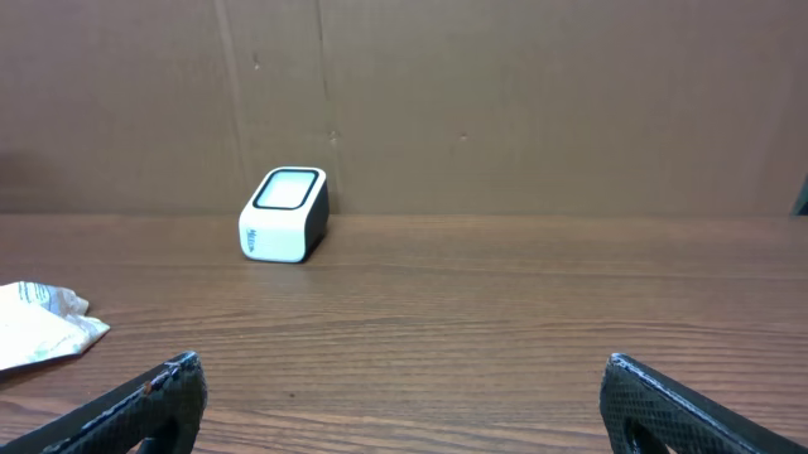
If this photo were printed on thin paper and viewed from the front, which side would the wrapper be on, right or left? -> Left.
Reading this photo left to right like a line of text, which comes first, the wrapper or the scanner? -> The wrapper.
With y growing downward, would a filter keeping objects whose y is smaller than the y of the scanner keep the wrapper? -> No.
